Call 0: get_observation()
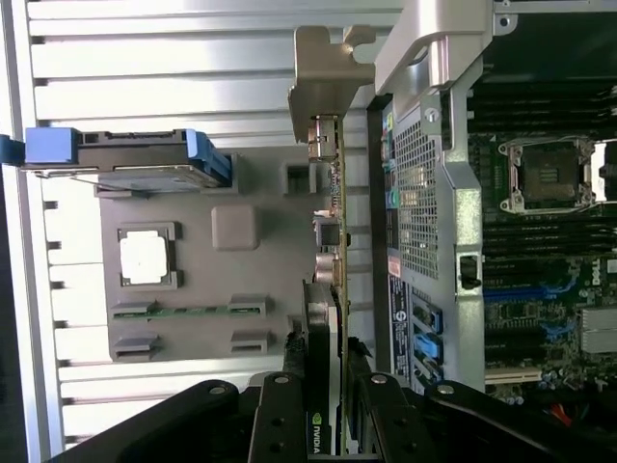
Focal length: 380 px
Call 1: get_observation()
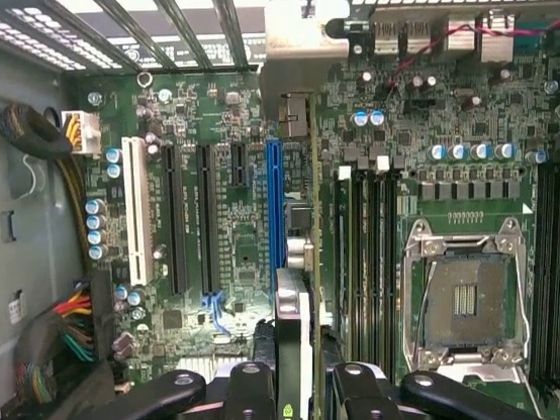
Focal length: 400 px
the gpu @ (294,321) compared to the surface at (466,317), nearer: the gpu @ (294,321)
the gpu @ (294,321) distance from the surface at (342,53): 8.5 cm
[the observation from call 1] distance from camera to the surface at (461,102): 23.7 cm
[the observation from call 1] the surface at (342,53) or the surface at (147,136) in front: the surface at (342,53)
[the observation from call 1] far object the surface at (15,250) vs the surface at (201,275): the surface at (201,275)
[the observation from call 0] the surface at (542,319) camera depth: 38.2 cm
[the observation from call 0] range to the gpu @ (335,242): 14.8 cm
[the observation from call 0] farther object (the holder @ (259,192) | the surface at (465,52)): the holder @ (259,192)
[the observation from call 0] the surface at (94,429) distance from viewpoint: 38.7 cm
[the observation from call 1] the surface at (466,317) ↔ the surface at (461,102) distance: 13.2 cm
